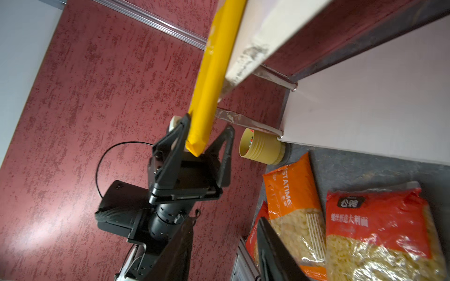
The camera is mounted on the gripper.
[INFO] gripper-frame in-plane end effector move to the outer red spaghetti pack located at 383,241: Right 23.4 centimetres, down 14.1 centimetres.
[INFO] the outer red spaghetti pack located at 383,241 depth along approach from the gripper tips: 7.5 centimetres.
